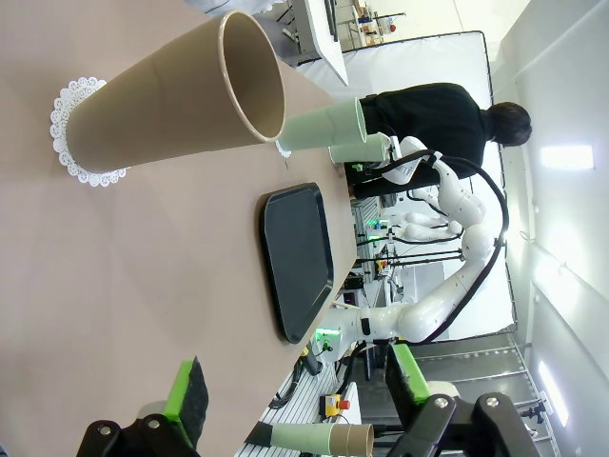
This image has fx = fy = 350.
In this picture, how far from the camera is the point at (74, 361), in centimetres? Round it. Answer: That's 21 centimetres.
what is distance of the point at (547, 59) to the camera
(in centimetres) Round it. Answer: I'd say 235 centimetres.
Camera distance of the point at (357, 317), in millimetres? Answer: 1099 millimetres.
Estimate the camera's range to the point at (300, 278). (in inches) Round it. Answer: Roughly 26 inches.
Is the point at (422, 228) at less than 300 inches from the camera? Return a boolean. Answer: True
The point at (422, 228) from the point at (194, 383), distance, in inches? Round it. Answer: About 119 inches apart.
